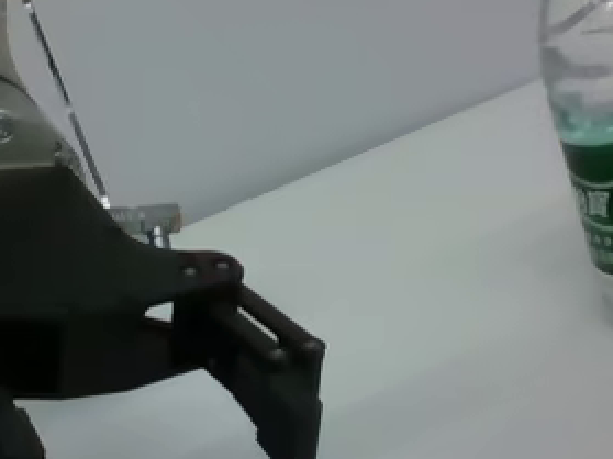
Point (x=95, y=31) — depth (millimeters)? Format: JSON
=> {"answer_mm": 830}
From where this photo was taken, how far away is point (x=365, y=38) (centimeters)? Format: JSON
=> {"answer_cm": 88.2}
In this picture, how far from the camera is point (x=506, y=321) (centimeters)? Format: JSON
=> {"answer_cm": 57.4}
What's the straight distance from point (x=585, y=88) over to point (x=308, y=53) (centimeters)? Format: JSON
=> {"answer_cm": 40.8}
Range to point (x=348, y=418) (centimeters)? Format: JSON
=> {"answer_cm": 53.4}
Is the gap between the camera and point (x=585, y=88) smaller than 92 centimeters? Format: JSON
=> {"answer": true}
